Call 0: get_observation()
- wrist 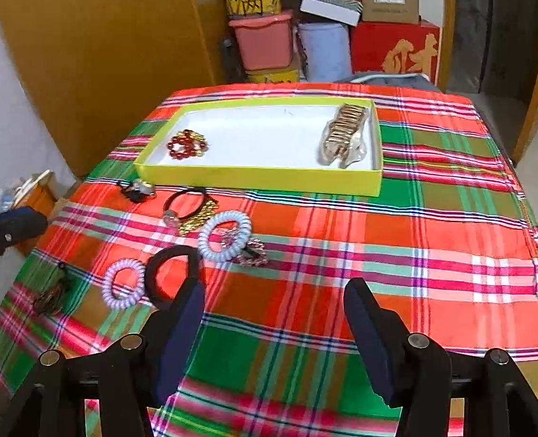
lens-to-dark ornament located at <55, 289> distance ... 24.3 centimetres
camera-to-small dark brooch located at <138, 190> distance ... 31.5 centimetres
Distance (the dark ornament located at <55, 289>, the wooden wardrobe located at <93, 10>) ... 83.6 centimetres
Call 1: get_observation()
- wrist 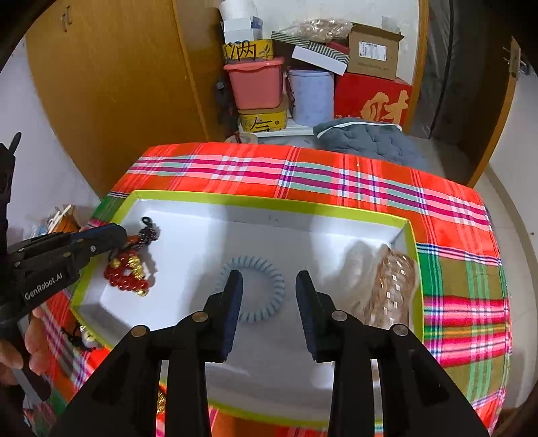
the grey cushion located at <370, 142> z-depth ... 60.7 centimetres
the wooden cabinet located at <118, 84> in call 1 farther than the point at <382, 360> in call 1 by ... 34.1 centimetres
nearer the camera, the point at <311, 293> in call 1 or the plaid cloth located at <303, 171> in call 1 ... The point at <311, 293> in call 1
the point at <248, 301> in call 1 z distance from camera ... 14.8 centimetres
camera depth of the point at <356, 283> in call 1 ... 14.8 centimetres
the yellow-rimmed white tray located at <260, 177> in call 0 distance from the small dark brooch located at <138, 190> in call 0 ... 14.5 centimetres
